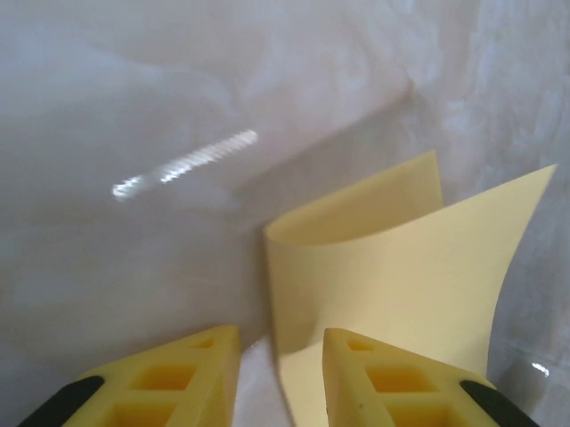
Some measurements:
1. what's the forward distance to the paper near 396,269 from the fingertips along the gripper's axis
A rough figure will do. Say it as you would aloud.
forty millimetres
2. The paper near 396,269 left of the gripper? (Y/N)
N
